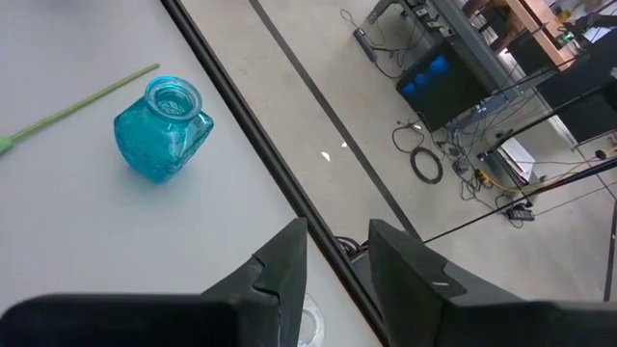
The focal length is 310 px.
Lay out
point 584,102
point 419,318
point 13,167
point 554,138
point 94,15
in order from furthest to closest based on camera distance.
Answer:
point 554,138, point 584,102, point 94,15, point 13,167, point 419,318

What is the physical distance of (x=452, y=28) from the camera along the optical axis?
2121mm

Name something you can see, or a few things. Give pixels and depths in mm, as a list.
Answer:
- blue vase (162, 130): 275 mm

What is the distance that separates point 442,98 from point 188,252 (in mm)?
2156

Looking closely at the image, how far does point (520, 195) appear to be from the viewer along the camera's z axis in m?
2.49

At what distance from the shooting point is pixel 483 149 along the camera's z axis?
8.438 feet

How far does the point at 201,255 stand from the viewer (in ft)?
1.13

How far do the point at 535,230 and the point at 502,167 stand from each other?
1.891ft

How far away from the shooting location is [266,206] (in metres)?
0.41

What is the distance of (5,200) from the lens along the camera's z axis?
27.8 centimetres

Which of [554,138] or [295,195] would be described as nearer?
[295,195]

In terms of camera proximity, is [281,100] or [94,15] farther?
[281,100]

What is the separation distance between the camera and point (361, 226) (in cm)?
159.3

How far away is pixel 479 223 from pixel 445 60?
3.683 feet

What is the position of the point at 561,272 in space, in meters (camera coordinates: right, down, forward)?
(1.977, 0.765, 2.424)

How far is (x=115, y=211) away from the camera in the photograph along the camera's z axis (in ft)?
1.04

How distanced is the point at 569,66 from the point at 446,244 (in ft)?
4.07

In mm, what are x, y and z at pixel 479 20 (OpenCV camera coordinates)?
(1168, -1064, 2127)
